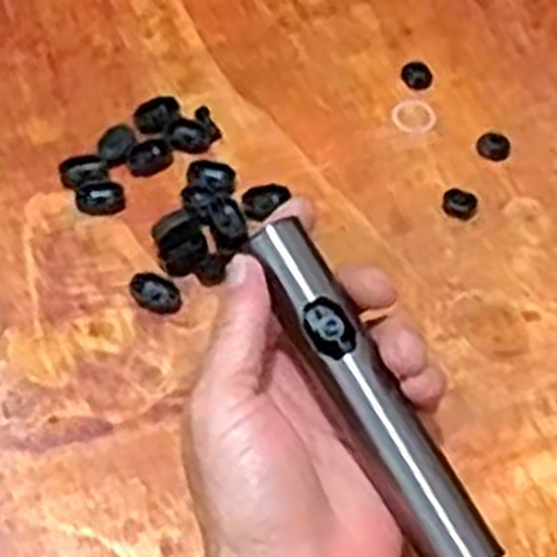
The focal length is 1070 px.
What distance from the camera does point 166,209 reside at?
1.576 ft

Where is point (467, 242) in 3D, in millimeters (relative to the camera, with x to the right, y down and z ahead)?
(83, -15, 487)

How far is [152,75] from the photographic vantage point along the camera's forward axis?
1.716 feet

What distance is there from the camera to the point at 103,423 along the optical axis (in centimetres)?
42.3

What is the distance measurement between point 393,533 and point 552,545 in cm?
7.1

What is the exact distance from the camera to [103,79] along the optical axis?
52.0 cm

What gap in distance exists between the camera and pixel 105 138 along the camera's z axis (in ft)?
1.620

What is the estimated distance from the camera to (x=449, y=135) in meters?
0.517

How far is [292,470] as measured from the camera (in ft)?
1.160

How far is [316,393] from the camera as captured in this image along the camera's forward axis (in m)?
0.402

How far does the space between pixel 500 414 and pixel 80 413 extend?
17.0cm

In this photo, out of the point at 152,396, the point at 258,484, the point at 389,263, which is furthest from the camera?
the point at 389,263

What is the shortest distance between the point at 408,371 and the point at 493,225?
0.453 feet

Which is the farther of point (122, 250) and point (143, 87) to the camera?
point (143, 87)

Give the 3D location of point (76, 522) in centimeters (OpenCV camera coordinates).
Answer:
(-7.7, 9.4, 40.0)

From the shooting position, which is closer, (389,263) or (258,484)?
(258,484)

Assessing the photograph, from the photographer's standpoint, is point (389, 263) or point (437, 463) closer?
point (437, 463)

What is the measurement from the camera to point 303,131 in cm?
51.0

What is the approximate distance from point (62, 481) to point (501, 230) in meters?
0.224

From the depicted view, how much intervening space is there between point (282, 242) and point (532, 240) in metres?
0.143

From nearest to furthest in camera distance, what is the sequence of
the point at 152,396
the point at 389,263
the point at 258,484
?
the point at 258,484 < the point at 152,396 < the point at 389,263

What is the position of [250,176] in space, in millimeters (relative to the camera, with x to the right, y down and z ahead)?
(-13, -46, 492)

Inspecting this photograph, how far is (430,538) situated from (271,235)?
4.82 inches
